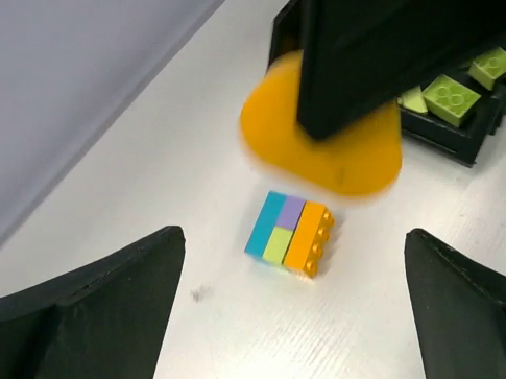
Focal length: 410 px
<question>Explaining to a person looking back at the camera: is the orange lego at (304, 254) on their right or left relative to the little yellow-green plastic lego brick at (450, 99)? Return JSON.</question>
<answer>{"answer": "right"}</answer>
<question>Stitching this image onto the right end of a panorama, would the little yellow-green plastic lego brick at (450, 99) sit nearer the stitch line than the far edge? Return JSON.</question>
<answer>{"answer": "no"}</answer>
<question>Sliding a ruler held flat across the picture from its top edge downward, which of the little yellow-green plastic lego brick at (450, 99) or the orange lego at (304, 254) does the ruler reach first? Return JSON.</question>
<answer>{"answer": "the little yellow-green plastic lego brick"}</answer>
